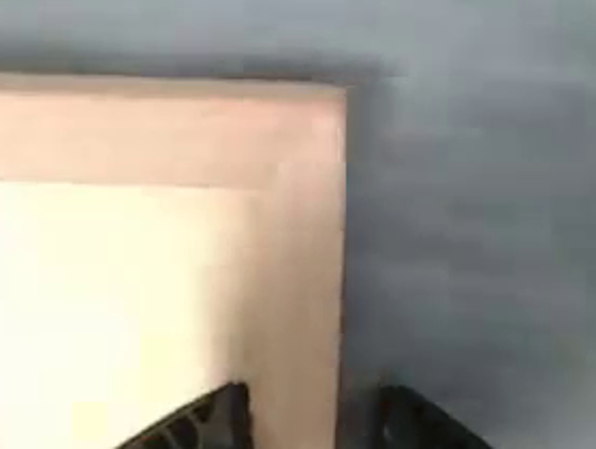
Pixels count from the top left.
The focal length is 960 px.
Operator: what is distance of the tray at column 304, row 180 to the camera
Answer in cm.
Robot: 10.5 cm.
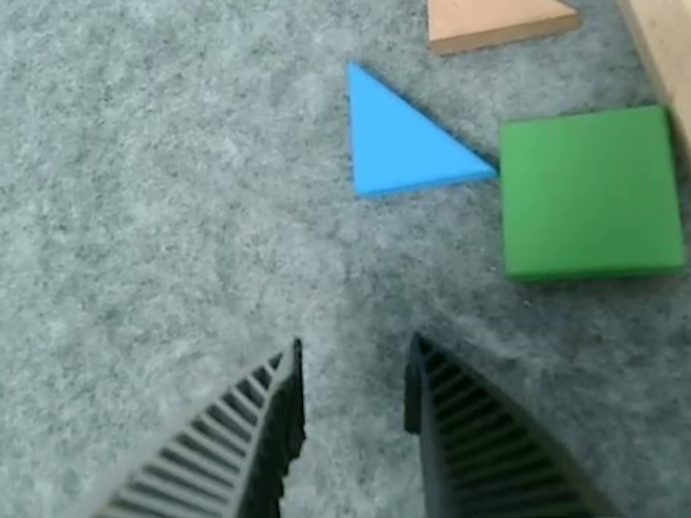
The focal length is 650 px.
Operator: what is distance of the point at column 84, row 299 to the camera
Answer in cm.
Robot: 16.4 cm.
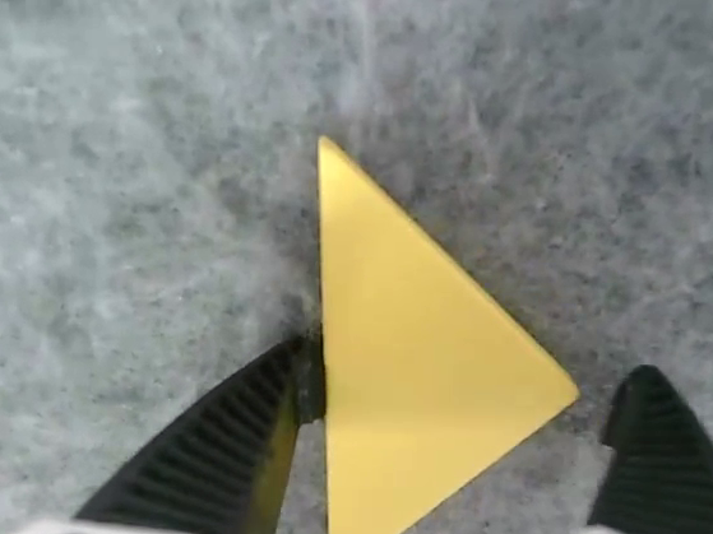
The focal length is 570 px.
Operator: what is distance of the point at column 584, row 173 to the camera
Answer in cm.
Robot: 10.3 cm.
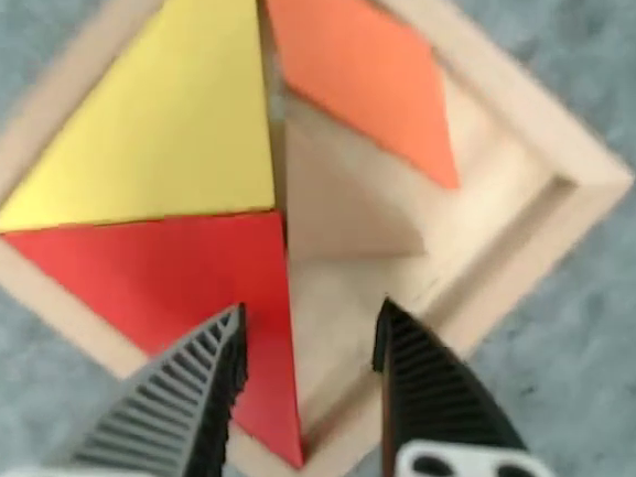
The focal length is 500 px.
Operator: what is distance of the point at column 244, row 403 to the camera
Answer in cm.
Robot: 13.0 cm.
